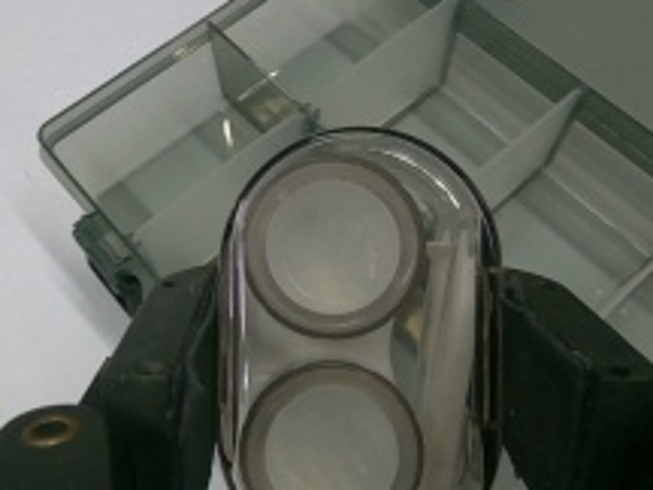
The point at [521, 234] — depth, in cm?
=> About 21.9 centimeters.
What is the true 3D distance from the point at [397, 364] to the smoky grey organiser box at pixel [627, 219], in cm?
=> That's roughly 16.4 centimeters.
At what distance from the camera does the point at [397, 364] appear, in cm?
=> About 8.3 centimeters.
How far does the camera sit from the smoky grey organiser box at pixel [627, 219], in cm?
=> Maybe 21.9 centimeters.
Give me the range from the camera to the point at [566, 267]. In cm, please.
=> I'd estimate 21.3 centimeters.
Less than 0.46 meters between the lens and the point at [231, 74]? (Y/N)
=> Y.
